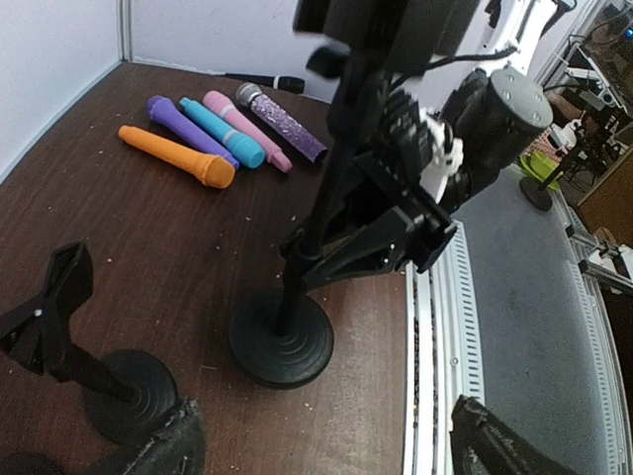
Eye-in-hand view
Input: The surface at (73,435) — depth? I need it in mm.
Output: 250 mm.
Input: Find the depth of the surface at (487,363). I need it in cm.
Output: 44.0 cm.
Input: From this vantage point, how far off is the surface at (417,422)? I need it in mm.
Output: 369 mm.
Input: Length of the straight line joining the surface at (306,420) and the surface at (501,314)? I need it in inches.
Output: 14.4 in.
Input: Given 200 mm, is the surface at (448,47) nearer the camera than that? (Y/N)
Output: Y.
